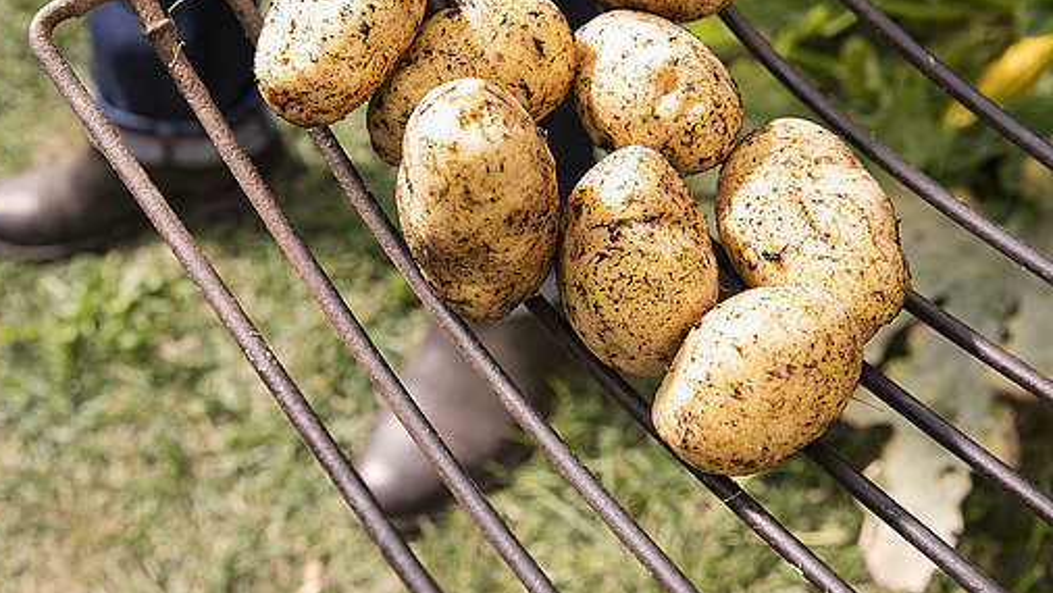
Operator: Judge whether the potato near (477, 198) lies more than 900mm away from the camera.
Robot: Nope.
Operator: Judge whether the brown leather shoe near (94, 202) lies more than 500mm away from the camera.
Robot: Yep.
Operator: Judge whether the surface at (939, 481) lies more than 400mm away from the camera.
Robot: Yep.
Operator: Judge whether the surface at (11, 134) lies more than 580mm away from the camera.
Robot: Yep.
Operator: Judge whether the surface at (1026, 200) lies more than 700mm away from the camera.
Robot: Yep.
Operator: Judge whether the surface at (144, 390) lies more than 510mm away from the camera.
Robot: Yep.
